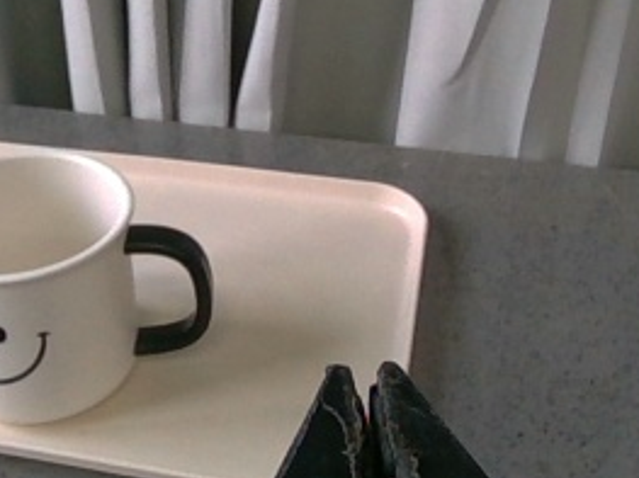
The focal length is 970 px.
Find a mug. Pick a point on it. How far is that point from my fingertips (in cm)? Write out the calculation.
Where the fingertips would meet: at (363, 393), depth ≈ 10.0 cm
Mug: at (20, 243), depth ≈ 44.5 cm
Ahead = object depth - fingertip depth = 44.5 - 10.0 = 34.5 cm
Right of the fingertips ≈ -13.1 cm
Down from the fingertips ≈ 0.9 cm
Total distance = √(ahead² + right² + down²) = √(34.5² + (-13.1)² + 0.9²) = 36.9 cm
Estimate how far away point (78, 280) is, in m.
0.373
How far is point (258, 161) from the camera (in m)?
0.603
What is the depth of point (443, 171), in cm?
59.2
